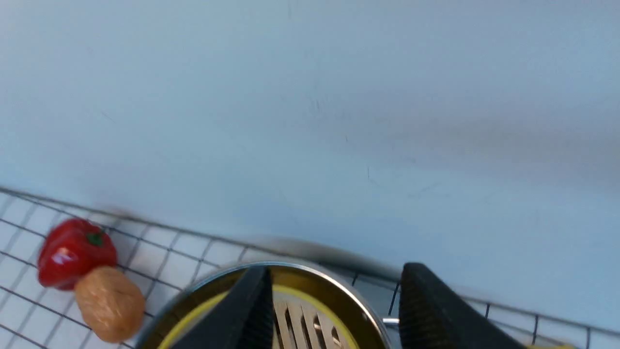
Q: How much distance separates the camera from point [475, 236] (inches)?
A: about 14.0 inches
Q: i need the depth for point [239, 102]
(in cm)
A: about 28.9 centimeters
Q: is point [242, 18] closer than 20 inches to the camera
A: yes
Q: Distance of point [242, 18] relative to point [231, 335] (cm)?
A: about 17.5 centimeters
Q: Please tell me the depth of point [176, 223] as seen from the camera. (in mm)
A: about 584 millimeters
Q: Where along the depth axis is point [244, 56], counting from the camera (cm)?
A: about 24.4 centimeters
